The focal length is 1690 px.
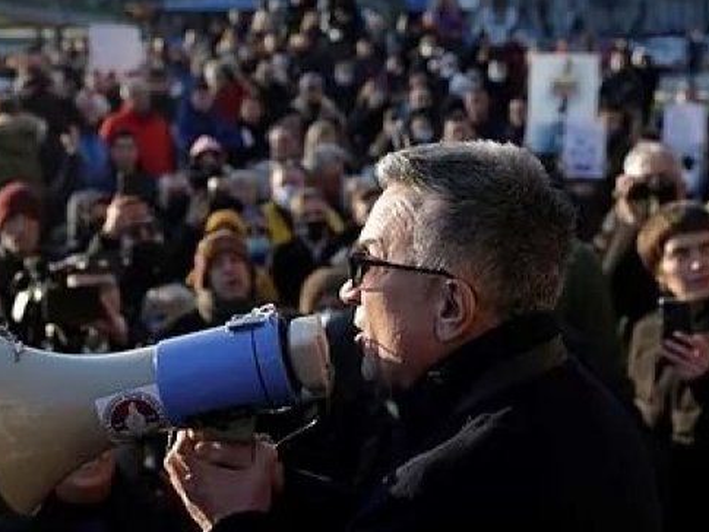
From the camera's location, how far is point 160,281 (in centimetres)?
729

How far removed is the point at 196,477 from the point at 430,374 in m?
0.35

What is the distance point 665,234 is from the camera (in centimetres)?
501

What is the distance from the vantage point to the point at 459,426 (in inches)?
85.6

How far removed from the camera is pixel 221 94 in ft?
47.8

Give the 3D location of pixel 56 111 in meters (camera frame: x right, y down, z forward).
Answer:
(-2.26, -1.17, 12.83)

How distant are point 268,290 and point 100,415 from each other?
13.7ft

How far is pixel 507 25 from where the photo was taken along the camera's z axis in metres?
38.0

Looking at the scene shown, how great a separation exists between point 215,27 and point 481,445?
89.9 ft

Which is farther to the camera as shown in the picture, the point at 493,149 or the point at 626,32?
the point at 626,32

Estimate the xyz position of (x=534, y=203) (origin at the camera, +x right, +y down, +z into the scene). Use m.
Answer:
(0.24, -0.08, 2.26)

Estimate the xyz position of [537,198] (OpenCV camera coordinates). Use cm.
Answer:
(24, -9, 227)

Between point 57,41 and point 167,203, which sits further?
point 57,41

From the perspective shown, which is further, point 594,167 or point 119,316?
point 594,167

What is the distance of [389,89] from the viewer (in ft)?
58.0

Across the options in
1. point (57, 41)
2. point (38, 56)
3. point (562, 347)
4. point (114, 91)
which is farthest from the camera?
point (57, 41)

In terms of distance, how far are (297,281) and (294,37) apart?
43.8ft

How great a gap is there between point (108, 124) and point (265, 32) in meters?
10.6

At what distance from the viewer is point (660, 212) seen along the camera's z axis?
5233 mm

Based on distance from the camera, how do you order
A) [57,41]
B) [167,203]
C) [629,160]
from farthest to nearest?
[57,41] > [167,203] > [629,160]

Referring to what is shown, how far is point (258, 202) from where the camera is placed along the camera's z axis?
878cm

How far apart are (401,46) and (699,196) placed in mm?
11967

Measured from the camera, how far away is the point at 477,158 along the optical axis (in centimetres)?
227
